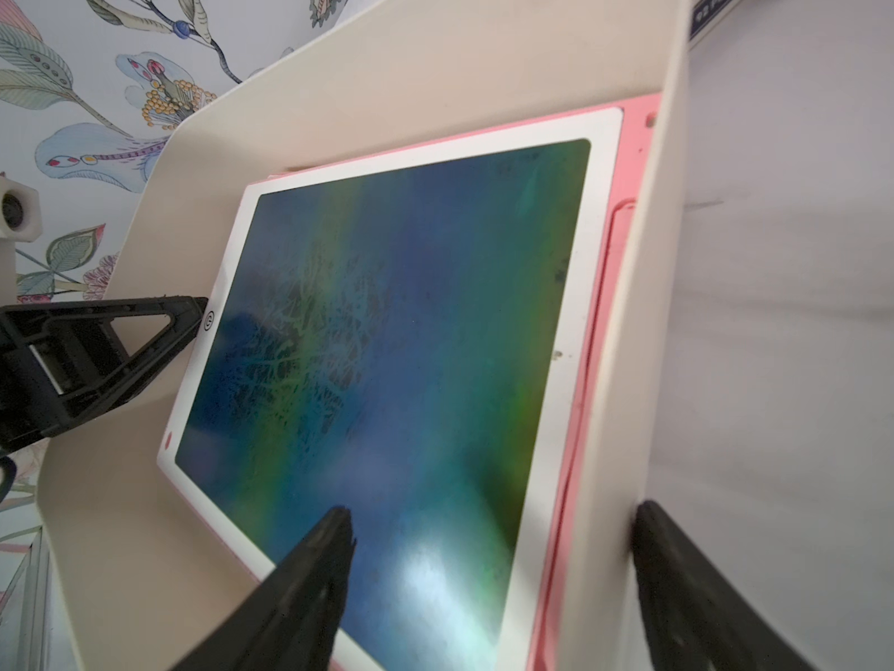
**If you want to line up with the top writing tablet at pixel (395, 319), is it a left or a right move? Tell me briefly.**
left

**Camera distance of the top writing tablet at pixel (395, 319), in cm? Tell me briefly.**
About 15.3 cm from the camera.

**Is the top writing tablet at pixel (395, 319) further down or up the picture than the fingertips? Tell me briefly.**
The top writing tablet at pixel (395, 319) is further up in the picture.

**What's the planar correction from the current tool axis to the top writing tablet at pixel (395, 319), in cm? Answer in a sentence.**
Shift 3.8 cm to the left and 2.1 cm up.

